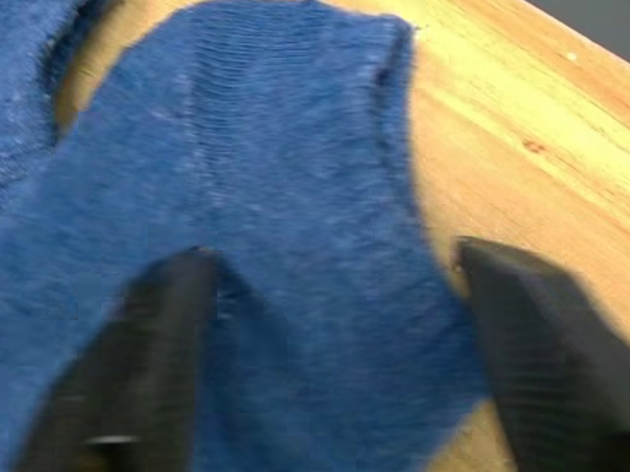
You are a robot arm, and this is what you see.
What's the 3D distance point [413, 301] to point [429, 161], in inches? Roughly is fine.
1 inch.
Work out how far point [193, 223] is from the camera's viewpoint. In inches, please. Roughly is fine.
4 inches.
In this picture, how far from the camera is point [413, 301], in inches? Roughly is fine.
4 inches.
